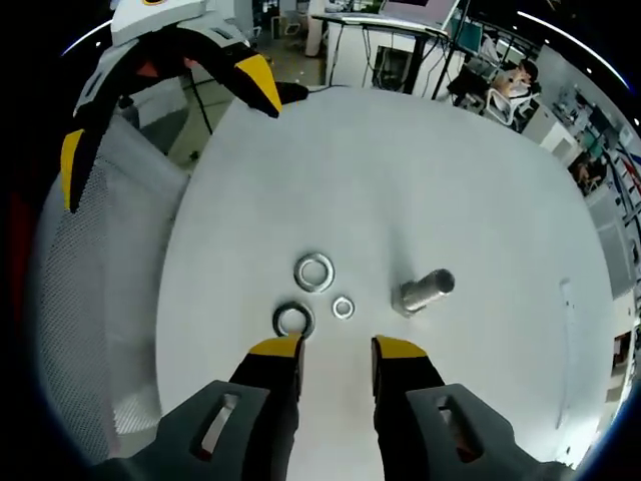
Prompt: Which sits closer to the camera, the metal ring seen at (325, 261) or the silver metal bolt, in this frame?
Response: the silver metal bolt

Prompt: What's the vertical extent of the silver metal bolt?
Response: 0.067 meters

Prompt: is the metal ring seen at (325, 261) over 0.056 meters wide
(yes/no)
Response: no

